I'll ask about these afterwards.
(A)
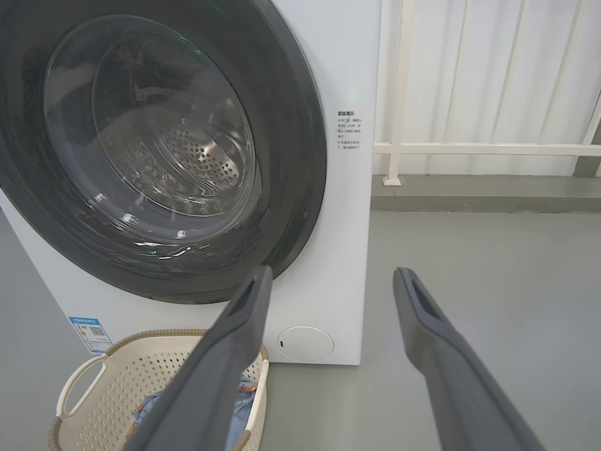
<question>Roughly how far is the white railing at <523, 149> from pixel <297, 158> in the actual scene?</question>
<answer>44.3 inches</answer>
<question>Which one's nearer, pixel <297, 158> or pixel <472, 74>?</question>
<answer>pixel <297, 158></answer>
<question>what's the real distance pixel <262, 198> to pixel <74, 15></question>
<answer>11.5 inches</answer>
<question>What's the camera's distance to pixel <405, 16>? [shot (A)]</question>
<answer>36.6 inches</answer>
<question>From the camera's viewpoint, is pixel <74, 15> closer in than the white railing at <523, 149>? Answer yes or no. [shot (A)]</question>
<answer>yes</answer>
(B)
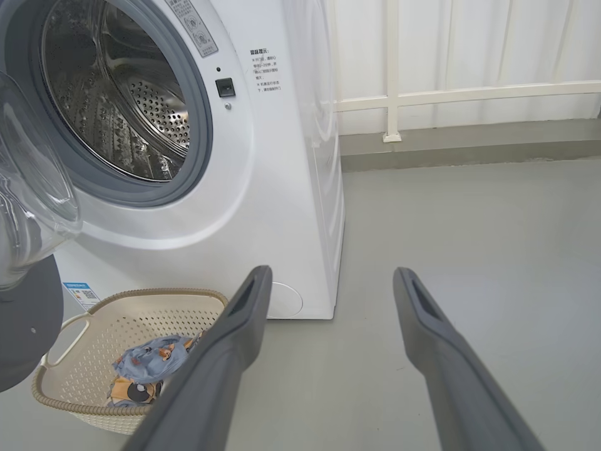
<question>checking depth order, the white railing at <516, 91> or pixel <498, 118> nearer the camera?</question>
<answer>the white railing at <516, 91></answer>
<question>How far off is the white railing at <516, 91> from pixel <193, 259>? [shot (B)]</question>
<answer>44.5 inches</answer>
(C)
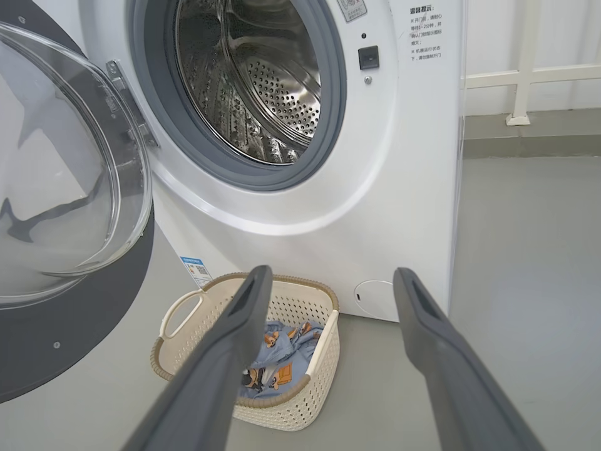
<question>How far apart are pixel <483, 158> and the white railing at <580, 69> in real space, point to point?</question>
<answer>13.8 inches</answer>
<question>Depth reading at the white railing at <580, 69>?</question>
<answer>31.3 inches</answer>
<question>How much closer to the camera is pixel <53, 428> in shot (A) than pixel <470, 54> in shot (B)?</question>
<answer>22.1 inches</answer>
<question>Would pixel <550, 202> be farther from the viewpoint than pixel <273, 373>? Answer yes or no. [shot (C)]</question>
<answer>yes</answer>
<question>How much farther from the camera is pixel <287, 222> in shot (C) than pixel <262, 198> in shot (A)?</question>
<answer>4.5 inches</answer>
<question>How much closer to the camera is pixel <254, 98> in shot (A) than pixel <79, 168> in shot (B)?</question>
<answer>6.7 inches</answer>
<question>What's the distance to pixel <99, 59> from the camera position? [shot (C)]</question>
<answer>17.8 inches</answer>
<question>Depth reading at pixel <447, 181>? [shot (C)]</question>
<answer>13.4 inches</answer>
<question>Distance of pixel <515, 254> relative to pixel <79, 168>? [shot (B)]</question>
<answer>33.9 inches</answer>
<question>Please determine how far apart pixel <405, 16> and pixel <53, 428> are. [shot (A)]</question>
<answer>49.2 inches</answer>
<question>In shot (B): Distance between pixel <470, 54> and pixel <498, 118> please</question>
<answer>11.5 inches</answer>
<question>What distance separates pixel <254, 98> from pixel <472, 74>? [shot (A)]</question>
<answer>40.3 inches</answer>
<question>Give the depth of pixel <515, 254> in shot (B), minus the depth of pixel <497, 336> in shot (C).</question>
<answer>6.8 inches</answer>
